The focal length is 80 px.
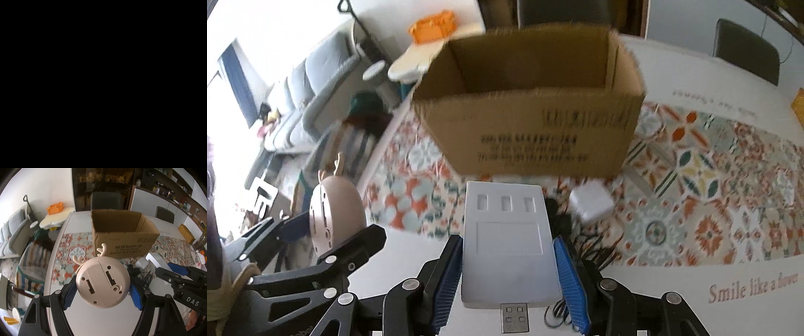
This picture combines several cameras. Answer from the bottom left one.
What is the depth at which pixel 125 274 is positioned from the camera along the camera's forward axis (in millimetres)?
91

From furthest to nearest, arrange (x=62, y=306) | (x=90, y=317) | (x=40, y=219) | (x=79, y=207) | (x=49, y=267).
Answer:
1. (x=40, y=219)
2. (x=79, y=207)
3. (x=49, y=267)
4. (x=90, y=317)
5. (x=62, y=306)

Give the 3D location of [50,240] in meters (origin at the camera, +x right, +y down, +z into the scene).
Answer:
(-0.310, -0.089, 0.395)

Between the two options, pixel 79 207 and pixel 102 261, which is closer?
pixel 102 261

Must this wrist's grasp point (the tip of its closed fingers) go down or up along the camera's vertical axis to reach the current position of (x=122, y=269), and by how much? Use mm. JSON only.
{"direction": "up", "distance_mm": 18}

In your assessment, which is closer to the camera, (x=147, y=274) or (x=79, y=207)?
(x=147, y=274)

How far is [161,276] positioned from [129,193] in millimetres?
1272

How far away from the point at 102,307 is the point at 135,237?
206 millimetres

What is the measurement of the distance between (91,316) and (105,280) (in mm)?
210

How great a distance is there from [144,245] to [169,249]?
0.311m

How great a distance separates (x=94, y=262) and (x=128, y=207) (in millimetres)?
1305

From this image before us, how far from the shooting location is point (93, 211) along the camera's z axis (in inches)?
10.64

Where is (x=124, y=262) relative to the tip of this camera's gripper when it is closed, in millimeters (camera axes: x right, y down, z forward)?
(92, -8, 192)

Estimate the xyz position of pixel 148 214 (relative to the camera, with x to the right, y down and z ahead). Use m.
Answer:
(0.739, -0.665, 1.008)

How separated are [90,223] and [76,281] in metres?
0.454

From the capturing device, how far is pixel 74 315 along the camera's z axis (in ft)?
0.650

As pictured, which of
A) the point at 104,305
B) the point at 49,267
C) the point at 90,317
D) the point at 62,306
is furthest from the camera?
the point at 49,267

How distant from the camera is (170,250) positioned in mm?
378

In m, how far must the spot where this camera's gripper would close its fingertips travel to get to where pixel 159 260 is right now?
0.128

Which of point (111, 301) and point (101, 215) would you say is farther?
point (101, 215)

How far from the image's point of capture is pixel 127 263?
0.322 metres

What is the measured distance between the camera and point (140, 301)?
0.064m

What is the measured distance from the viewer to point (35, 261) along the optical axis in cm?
29.8

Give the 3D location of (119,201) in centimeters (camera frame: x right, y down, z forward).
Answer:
(20.5, -64.9, 76.7)

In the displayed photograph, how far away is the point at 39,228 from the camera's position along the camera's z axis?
3.239 ft

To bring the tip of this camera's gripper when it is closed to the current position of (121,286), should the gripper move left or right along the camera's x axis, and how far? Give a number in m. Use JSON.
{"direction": "right", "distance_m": 0.023}

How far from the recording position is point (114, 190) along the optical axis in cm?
88.4
